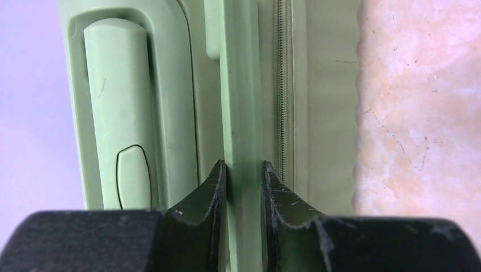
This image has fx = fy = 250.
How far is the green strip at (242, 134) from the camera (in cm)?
15.1
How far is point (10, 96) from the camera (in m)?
0.487
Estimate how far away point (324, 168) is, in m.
0.230
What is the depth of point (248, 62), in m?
0.142
